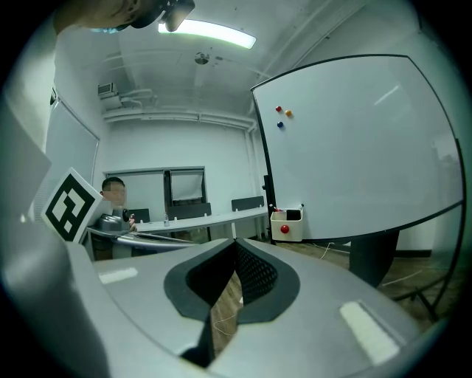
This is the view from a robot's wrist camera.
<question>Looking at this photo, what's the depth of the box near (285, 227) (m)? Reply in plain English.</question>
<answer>Depth: 0.36 meters.</answer>
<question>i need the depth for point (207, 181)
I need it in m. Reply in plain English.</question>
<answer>2.25 meters from the camera.</answer>
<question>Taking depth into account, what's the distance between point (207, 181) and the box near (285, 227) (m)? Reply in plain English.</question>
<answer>Close to 2.06 meters.</answer>
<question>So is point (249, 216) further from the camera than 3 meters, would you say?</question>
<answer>No</answer>
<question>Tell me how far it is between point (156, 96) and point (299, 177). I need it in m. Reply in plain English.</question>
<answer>Estimated: 2.76 meters.</answer>
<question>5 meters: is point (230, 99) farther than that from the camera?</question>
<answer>No</answer>
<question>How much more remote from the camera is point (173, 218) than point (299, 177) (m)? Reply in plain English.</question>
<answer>Roughly 1.42 meters.</answer>
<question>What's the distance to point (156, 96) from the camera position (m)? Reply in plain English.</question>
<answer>1.56 meters or so.</answer>
